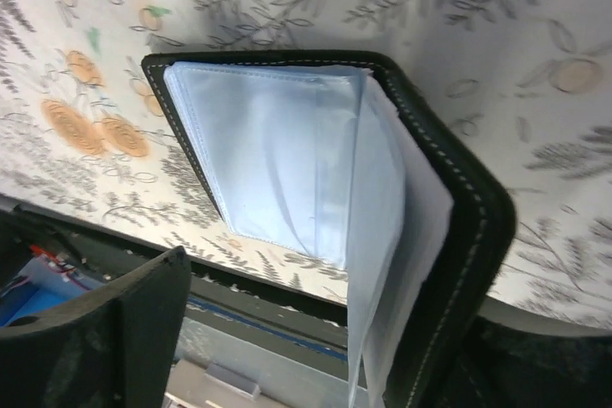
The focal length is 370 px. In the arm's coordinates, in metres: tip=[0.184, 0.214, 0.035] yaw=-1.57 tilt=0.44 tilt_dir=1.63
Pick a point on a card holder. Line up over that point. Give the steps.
Card holder: pixel (475, 235)
Spot straight below the gripper: (303, 214)
Error right in the picture ~ 0.048 m
Error up in the picture ~ 0.081 m (measured in the arm's xy plane; from this camera angle, the point appears below the landing spot)
Picture right, in the arm's axes = (cos(yaw), sin(yaw)) = (cos(-1.57), sin(-1.57)) = (0.001, -1.000)
Picture up, in the arm's axes = (-sin(yaw), cos(yaw)) = (1.000, 0.001)
Move = error right * picture right + error up * picture up = 0.048 * (0.001, -1.000) + 0.081 * (1.000, 0.001) = (0.081, -0.048) m
Target = tip + move = (0.184, 0.214) + (0.081, -0.048) = (0.265, 0.166) m
Length of the move = sqrt(0.081**2 + (-0.048)**2) = 0.094 m
Lined up before the move (within 0.02 m)? 0.094 >= 0.02, so no
